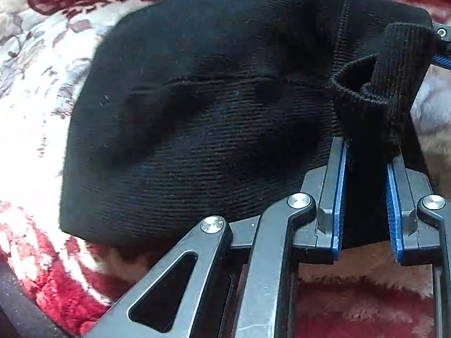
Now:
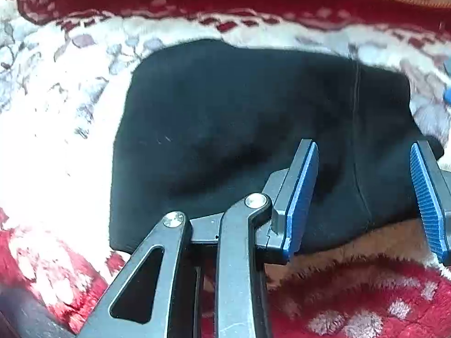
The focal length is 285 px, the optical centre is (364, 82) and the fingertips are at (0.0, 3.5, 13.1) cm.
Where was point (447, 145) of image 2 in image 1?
out of view
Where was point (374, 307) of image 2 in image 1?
out of view
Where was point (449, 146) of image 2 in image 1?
out of view
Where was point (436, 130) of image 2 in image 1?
out of view
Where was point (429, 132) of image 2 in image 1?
[444, 119]
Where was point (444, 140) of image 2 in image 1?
out of view
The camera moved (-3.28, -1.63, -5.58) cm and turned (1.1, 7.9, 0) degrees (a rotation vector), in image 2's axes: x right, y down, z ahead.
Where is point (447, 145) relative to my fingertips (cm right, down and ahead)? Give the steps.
Same point in image 1: out of view, so can't triangulate
Estimated depth ≈ 28.3 cm
Right of the camera ≈ 8.7 cm
Down from the camera ≈ 6.6 cm
Offset = (right, down, depth) - fingertips = (8.7, 6.6, 28.3) - (0.0, 3.5, 13.1) = (8.7, 3.1, 15.2) cm
Would the fingertips close on that exact spot? no
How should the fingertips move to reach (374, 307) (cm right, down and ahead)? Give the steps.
Same point in image 1: out of view, so can't triangulate
Estimated depth ≈ 16.3 cm
Right of the camera ≈ 0.8 cm
Down from the camera ≈ 16.8 cm
Offset = (right, down, depth) - fingertips = (0.8, 16.8, 16.3) - (0.0, 3.5, 13.1) = (0.8, 13.3, 3.2) cm
Would the fingertips close on that exact spot? no
